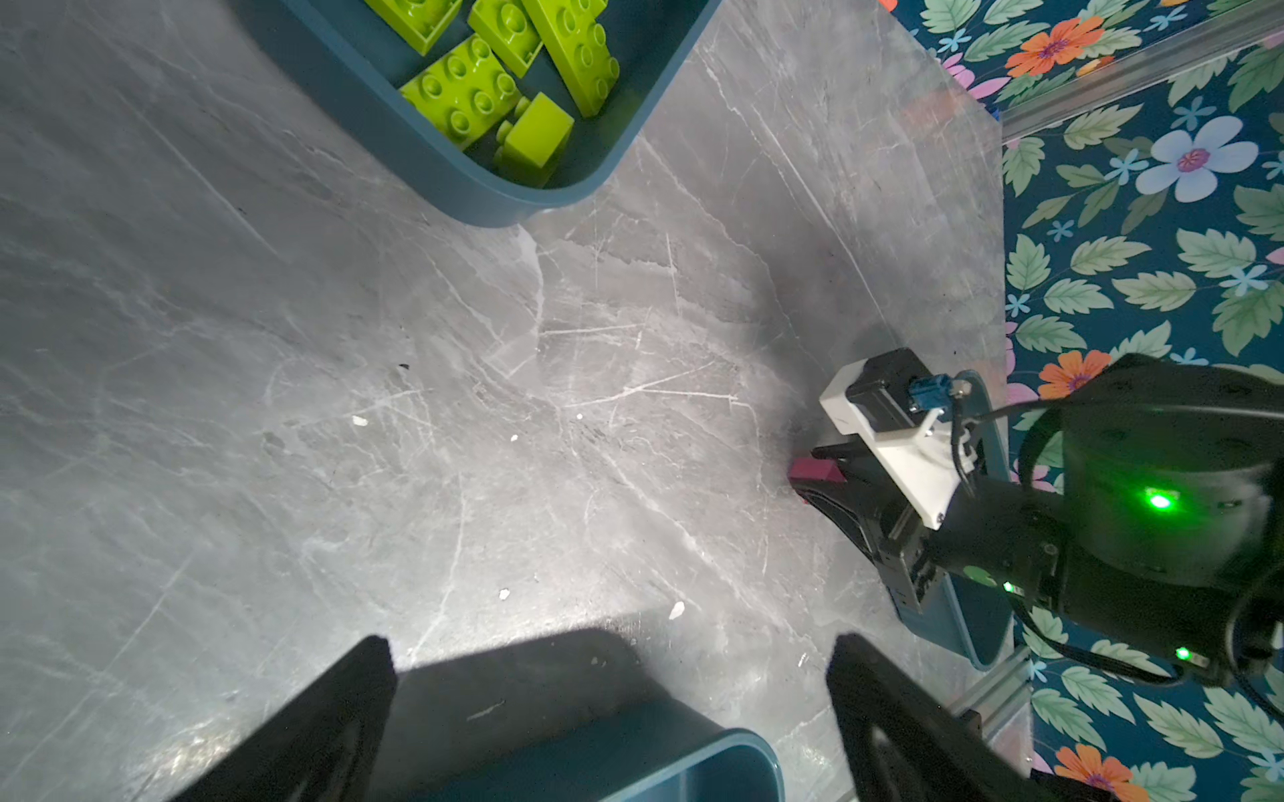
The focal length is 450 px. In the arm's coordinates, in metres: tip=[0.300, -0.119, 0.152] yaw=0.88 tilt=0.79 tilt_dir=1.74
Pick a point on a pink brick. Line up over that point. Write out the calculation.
Pink brick: at (811, 471)
Going straight down, the gripper lands at: (447, 548)
Gap right in the image ≈ 0.261 m
Gap up in the image ≈ 0.029 m
Image right, in the arm's axes = (cos(yaw), sin(yaw)) = (cos(0.88), sin(0.88)) = (0.637, 0.771)
Image up, in the arm's axes = (-sin(yaw), cos(yaw)) = (-0.771, 0.637)
Move = gap right · image right + gap up · image up = 0.261 · (0.637, 0.771) + 0.029 · (-0.771, 0.637) = (0.144, 0.220) m
Target = tip + move = (0.300, -0.119) + (0.144, 0.220) = (0.444, 0.101) m
Length of the move = √(0.144² + 0.220²) = 0.263 m
Already lined up (within 0.02 m)? 0.263 ≥ 0.02, so no
